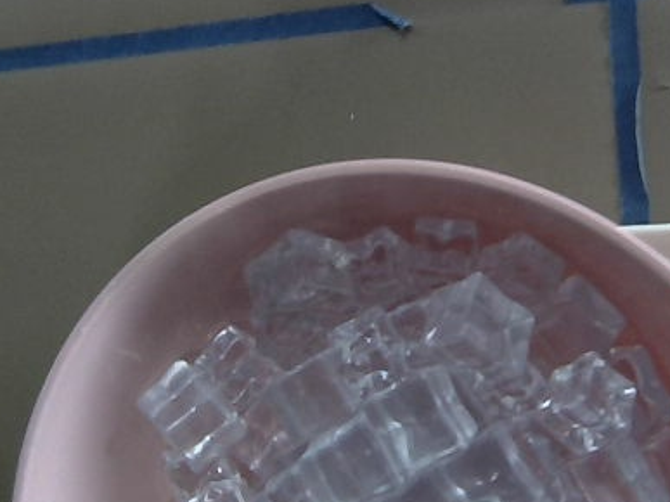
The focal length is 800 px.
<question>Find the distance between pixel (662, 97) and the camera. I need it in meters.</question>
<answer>0.269 m</answer>
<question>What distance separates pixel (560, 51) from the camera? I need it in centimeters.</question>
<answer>27.9 cm</answer>
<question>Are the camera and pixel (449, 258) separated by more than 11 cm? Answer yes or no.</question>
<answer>Yes</answer>
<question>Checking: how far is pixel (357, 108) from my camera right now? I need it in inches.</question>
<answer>11.9 in</answer>
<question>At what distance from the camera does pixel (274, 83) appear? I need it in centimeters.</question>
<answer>31.1 cm</answer>
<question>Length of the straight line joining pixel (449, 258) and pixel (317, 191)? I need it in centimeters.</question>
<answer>4.7 cm</answer>
